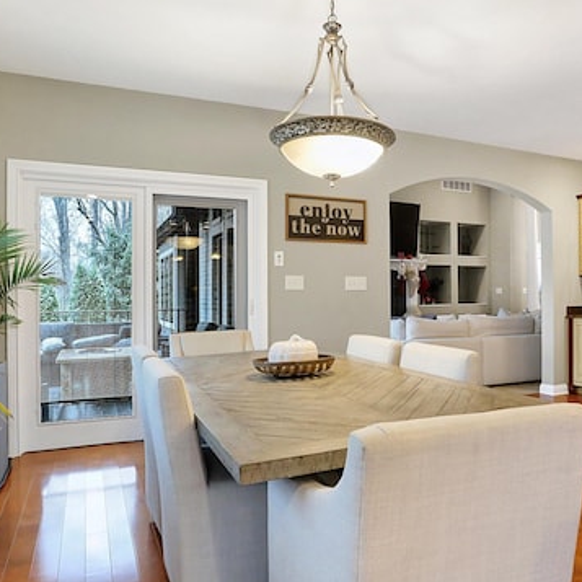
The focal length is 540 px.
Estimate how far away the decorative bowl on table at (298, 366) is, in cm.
223.0
